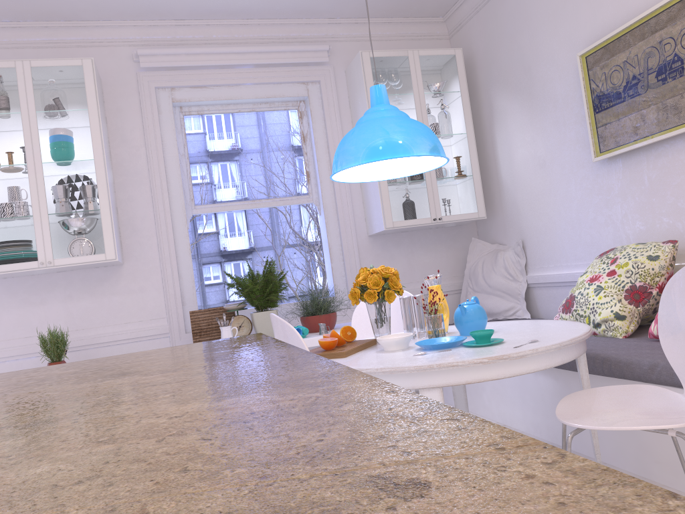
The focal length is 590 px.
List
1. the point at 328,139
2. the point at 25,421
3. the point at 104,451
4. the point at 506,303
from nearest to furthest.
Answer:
the point at 104,451, the point at 25,421, the point at 506,303, the point at 328,139

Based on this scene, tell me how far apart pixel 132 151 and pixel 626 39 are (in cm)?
317

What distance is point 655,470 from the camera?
89.3 inches

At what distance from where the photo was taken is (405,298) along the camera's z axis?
8.49 ft

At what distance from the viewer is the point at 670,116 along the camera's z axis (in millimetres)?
2829

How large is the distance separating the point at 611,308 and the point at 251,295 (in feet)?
6.81

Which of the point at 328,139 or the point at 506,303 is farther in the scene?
the point at 328,139

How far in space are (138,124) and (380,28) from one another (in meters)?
2.03

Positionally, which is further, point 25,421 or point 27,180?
point 27,180

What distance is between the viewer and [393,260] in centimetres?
465

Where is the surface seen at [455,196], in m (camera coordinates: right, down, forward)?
(0.84, -0.45, 4.39)

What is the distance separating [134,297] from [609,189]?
10.2 ft

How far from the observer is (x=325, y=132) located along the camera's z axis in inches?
182

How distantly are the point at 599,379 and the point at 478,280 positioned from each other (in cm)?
198

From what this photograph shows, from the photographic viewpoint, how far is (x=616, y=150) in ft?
10.5

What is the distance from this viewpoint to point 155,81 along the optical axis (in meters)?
4.26

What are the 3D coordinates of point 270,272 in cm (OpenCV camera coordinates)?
(-46, 10, 377)

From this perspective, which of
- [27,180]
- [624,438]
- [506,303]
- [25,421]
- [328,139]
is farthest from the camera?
[328,139]

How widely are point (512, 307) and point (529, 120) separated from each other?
1304 millimetres

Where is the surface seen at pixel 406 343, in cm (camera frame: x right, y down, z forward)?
(25, 34, 231)

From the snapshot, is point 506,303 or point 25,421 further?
point 506,303

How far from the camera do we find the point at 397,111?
8.90 feet

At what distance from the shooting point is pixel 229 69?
4.39 meters
